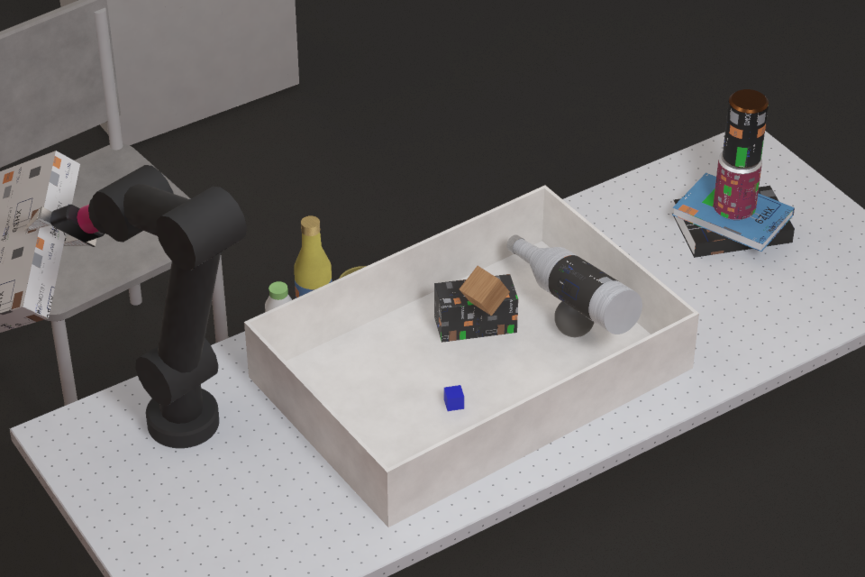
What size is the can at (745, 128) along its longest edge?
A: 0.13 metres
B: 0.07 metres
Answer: A
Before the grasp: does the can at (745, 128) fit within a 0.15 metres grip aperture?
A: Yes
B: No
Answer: A
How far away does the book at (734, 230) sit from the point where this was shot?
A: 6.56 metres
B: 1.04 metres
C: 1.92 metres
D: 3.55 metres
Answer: D
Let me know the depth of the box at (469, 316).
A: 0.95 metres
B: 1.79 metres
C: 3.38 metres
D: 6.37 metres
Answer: C
